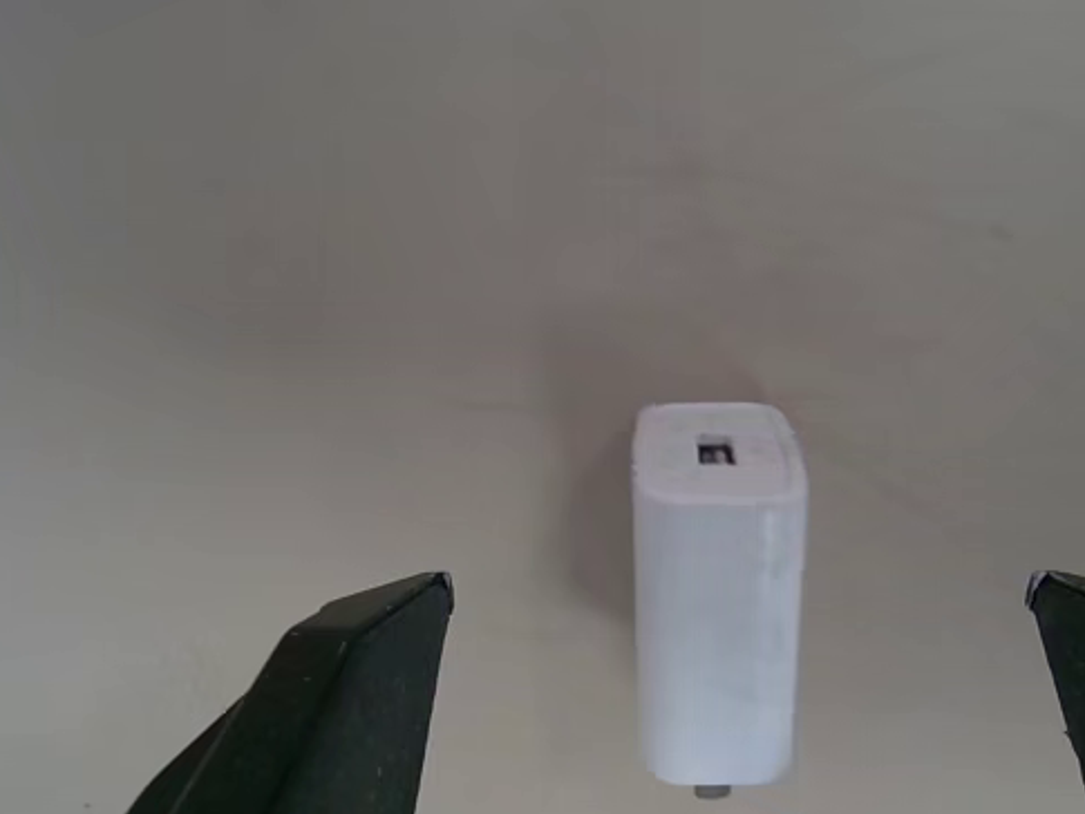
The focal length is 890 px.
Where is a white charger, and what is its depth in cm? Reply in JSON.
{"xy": [716, 589], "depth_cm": 11.7}
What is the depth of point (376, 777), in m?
0.078
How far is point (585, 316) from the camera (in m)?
0.136
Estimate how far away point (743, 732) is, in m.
0.128
